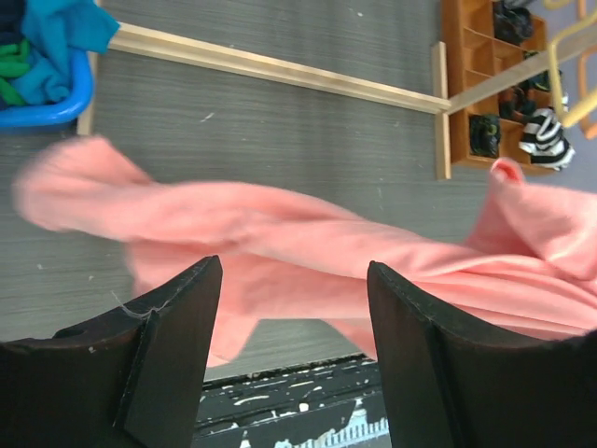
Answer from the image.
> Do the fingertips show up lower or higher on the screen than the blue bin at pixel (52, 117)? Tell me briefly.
The fingertips are lower in the picture.
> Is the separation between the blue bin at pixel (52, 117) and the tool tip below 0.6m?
yes
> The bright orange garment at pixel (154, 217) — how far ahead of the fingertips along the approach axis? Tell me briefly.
0.132m from the fingertips.
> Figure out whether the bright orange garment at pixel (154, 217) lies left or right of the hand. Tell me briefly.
My answer: left.
